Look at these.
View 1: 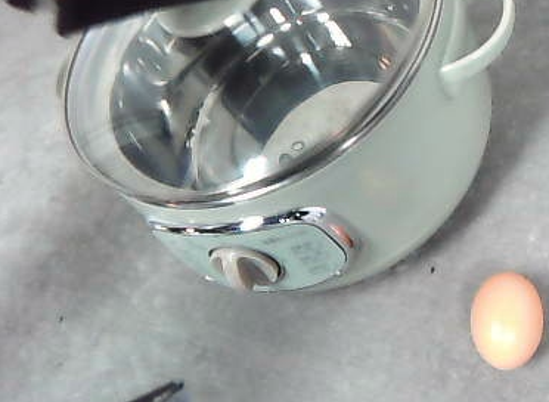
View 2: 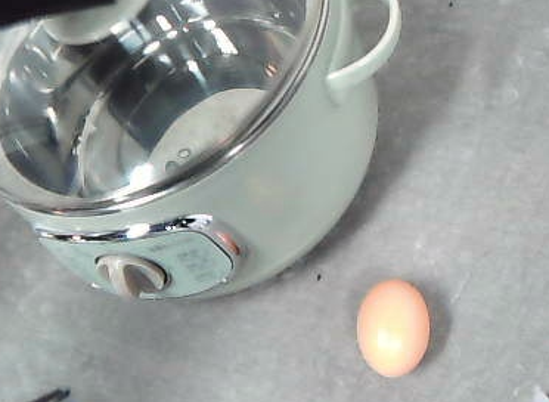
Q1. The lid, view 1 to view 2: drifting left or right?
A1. Left.

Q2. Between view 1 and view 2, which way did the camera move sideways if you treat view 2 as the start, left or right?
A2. Left.

